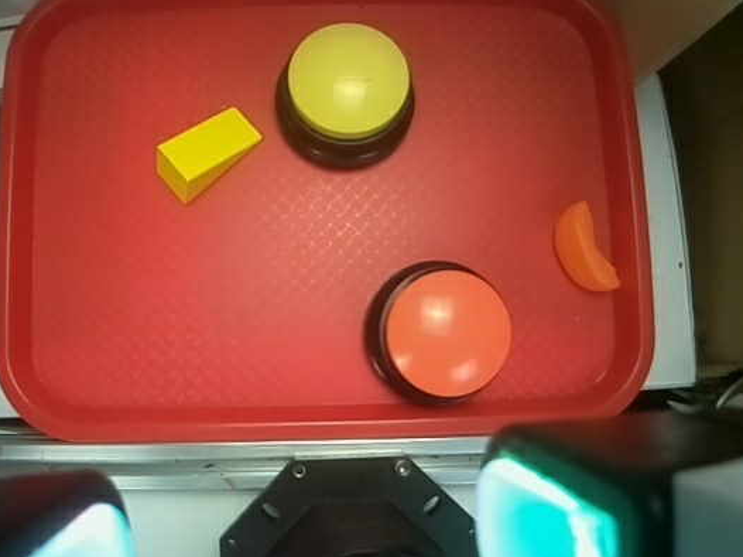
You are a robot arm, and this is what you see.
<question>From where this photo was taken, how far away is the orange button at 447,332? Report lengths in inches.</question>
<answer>9.9</answer>
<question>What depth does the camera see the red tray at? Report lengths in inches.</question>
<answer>10.9</answer>
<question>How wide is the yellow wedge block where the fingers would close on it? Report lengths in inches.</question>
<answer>1.3</answer>
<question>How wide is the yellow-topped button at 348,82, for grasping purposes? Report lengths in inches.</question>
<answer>2.8</answer>
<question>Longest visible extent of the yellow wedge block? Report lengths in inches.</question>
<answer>2.5</answer>
